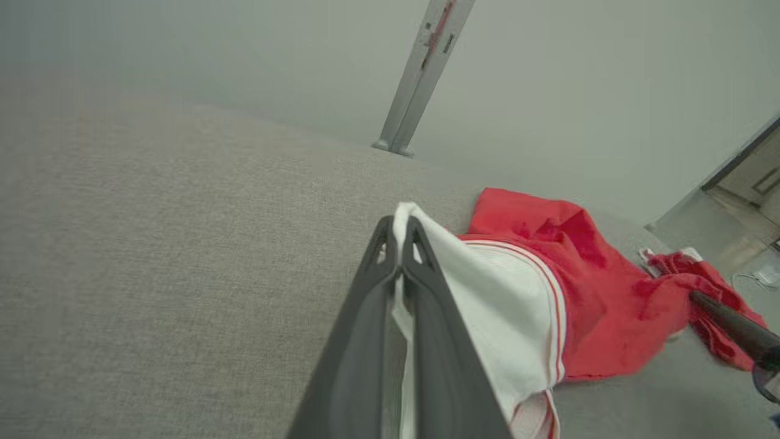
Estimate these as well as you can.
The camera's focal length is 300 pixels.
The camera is 7.2 inches above the table.
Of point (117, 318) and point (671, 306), point (117, 318) is lower.
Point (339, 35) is 1.7 inches above the table.
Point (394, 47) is 2.1 inches above the table.
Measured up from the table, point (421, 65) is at 1.5 inches.
